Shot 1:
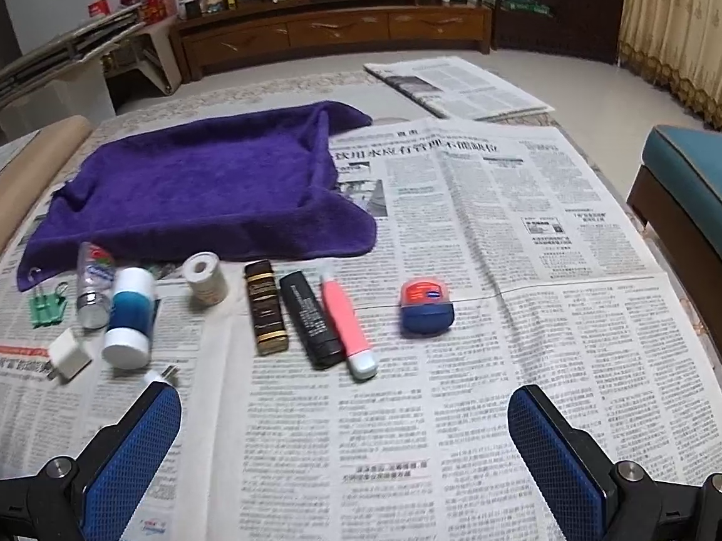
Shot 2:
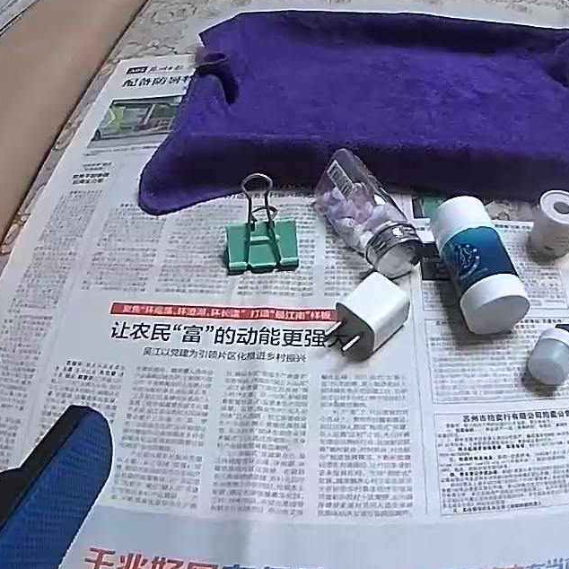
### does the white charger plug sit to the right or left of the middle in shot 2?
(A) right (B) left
(A)

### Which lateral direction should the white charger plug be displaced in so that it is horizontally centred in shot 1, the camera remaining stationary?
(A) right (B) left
(A)

